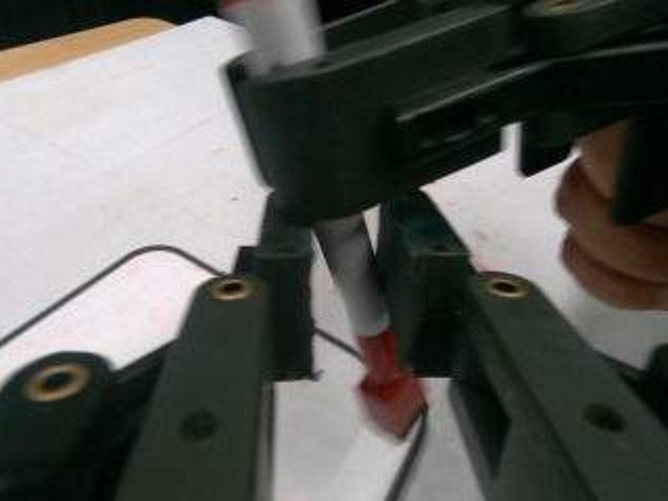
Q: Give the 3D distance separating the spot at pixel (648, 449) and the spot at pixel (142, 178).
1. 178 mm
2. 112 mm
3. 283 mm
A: 3. 283 mm
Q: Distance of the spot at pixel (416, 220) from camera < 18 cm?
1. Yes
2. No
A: 1. Yes
